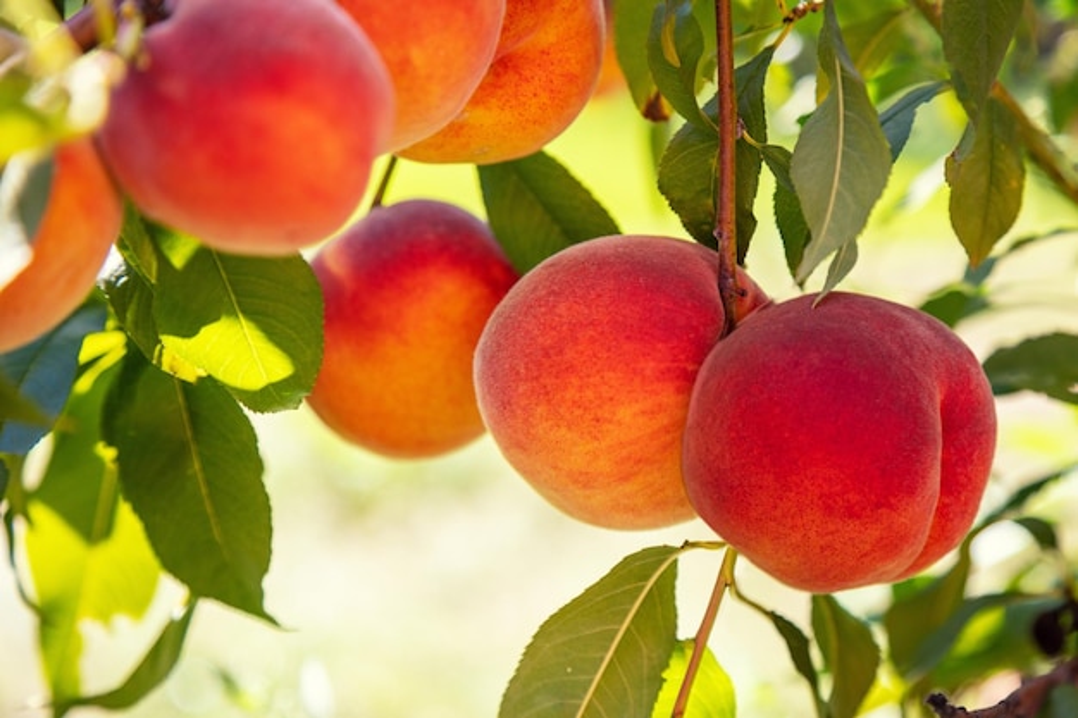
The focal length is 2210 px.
Determine the physical width of the ripe peach located at (839, 441). I need it in mm. Return JSON.
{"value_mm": 73}
Estimate the distance between the camera and the ripe peach located at (839, 441). I need it in mm. Return JSON.
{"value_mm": 512}
